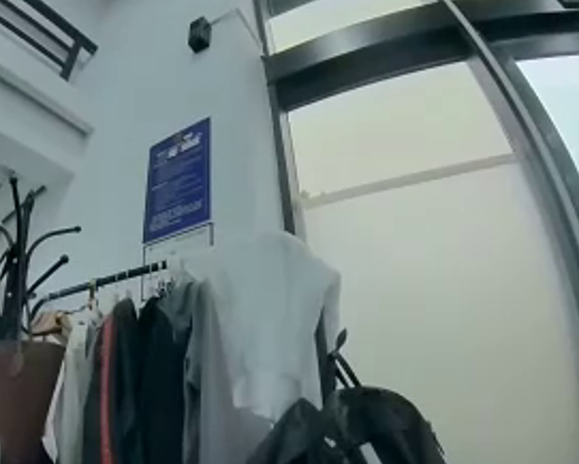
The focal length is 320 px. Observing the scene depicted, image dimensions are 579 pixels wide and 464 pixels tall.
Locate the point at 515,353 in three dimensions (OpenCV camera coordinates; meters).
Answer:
(0.702, 0.327, 0.841)

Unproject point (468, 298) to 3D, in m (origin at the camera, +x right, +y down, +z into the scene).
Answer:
(0.577, 0.185, 0.963)

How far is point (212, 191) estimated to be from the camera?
105.1 centimetres

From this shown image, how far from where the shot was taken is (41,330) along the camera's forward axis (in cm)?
61.7

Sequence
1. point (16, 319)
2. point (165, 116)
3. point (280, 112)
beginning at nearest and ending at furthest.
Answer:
point (16, 319)
point (165, 116)
point (280, 112)

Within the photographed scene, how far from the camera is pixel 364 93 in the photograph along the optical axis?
4.897 ft

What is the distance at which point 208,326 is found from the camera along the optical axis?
51.2 cm

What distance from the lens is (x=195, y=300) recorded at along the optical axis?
586mm

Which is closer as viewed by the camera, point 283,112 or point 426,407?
point 426,407

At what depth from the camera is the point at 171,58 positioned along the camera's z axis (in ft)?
5.06

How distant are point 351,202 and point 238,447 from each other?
997 millimetres

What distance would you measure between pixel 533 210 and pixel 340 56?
100.8 cm

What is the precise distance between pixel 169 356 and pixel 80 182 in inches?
53.20

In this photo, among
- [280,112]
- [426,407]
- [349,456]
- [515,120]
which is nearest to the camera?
[349,456]

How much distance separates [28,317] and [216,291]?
46.3 cm

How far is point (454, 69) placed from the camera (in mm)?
1382

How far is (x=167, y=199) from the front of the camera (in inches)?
43.87

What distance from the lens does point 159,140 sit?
128.7 centimetres

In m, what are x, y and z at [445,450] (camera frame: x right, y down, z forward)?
(0.503, 0.629, 0.793)

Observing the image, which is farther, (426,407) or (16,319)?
(426,407)

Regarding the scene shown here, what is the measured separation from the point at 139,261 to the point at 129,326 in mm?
519

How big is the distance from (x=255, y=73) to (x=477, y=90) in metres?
0.93

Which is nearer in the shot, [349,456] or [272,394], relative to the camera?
[349,456]
